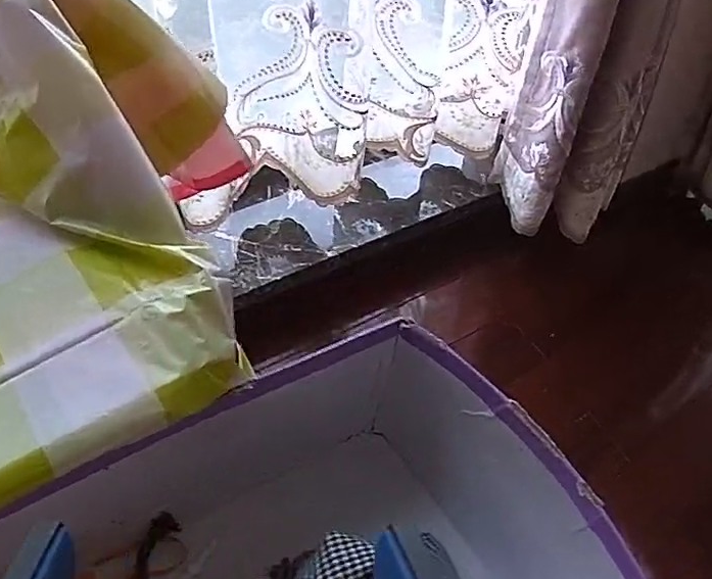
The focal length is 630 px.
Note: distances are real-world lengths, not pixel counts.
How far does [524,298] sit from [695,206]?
803mm

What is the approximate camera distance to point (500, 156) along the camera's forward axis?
1.188 metres

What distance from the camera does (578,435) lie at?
3.347ft

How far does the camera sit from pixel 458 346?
3.642 ft

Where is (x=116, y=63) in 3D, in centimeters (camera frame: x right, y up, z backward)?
(-16.8, 17.3, -42.3)

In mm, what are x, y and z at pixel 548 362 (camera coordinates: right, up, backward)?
(356, -123, -1117)

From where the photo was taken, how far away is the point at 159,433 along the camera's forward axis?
290 mm

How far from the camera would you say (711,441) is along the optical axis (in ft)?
3.453

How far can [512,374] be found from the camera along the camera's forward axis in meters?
1.089

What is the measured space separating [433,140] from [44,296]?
1.025 m

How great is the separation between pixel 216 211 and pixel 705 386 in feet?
3.302

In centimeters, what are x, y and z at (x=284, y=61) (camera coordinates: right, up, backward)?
(-9.5, 34.3, -90.1)

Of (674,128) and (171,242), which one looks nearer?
(171,242)

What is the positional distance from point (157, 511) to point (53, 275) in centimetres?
15.0

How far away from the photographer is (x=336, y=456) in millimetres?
403

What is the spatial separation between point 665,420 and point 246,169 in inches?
36.03

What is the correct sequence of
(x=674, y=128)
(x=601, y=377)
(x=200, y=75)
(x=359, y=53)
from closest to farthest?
(x=200, y=75), (x=359, y=53), (x=601, y=377), (x=674, y=128)

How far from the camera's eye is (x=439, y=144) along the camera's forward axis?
123.9cm

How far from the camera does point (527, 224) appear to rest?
115.8cm

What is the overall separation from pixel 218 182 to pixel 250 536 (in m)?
0.333

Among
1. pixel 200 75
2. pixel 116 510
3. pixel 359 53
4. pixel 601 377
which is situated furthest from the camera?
pixel 601 377

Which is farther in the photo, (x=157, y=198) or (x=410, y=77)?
(x=410, y=77)

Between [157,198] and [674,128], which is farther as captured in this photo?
[674,128]
